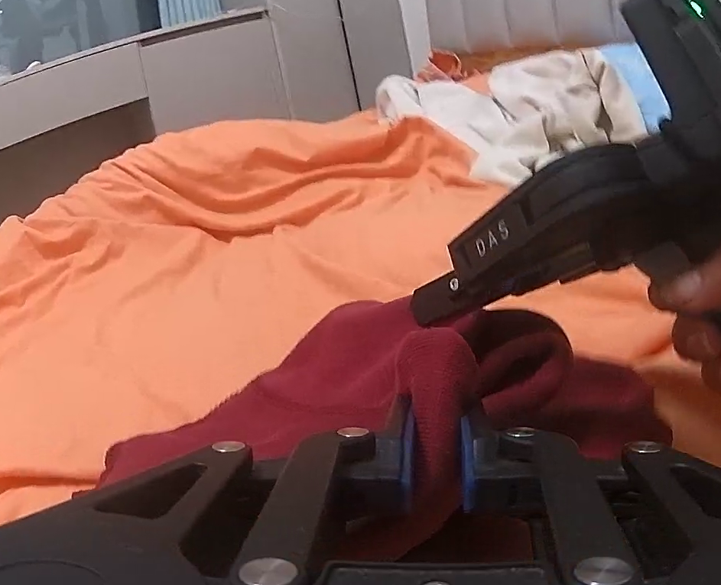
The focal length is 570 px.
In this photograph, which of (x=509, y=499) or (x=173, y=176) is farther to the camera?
(x=173, y=176)

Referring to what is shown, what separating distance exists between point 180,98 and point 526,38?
3.560 ft

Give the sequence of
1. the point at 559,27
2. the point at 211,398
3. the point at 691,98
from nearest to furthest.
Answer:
the point at 691,98
the point at 211,398
the point at 559,27

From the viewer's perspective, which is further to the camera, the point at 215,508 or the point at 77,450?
the point at 77,450

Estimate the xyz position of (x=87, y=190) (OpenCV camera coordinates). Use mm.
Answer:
(-463, -164, 871)

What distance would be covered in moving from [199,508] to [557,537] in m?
0.052

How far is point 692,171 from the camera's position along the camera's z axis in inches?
5.71

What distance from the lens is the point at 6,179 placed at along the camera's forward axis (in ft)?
5.162

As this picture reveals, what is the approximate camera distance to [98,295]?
673 millimetres

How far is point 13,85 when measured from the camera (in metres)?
1.409

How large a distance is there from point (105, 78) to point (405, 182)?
122.5 centimetres

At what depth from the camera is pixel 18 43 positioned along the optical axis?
203.0 cm

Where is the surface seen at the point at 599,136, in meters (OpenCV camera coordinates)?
(0.308, -0.205, 0.680)

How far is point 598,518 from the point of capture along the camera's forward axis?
0.071 metres

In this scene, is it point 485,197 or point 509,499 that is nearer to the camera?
point 509,499

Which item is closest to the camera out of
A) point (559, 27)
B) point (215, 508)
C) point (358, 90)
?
point (215, 508)

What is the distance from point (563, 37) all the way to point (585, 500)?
4.353 feet

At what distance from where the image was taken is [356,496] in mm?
101

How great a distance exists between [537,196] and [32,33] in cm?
267.5

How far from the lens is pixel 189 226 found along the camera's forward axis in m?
0.845

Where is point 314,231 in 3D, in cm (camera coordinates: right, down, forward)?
(-5.6, -7.4, 69.0)

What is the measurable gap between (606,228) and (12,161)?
1890mm

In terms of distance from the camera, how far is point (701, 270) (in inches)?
6.42
